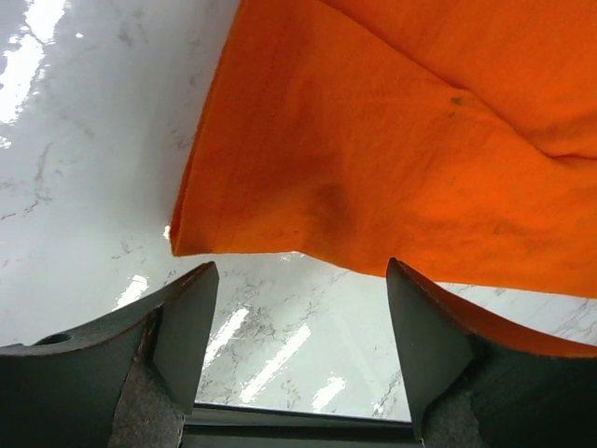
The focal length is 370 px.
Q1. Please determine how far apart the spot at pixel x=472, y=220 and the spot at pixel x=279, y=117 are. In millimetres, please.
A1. Somewhere around 138 millimetres.

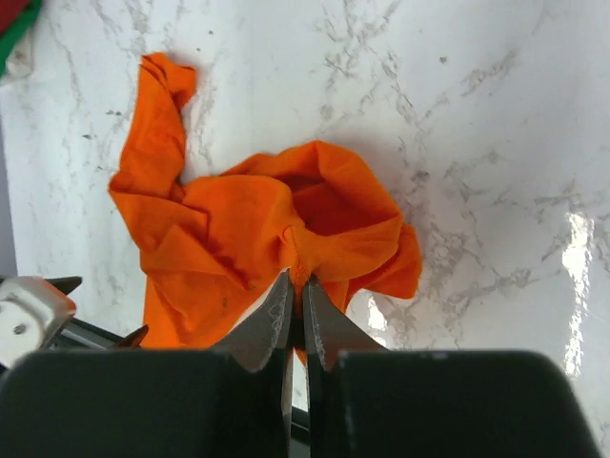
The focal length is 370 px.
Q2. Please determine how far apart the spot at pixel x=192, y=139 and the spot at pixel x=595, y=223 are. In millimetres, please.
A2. Somewhere around 359 millimetres.

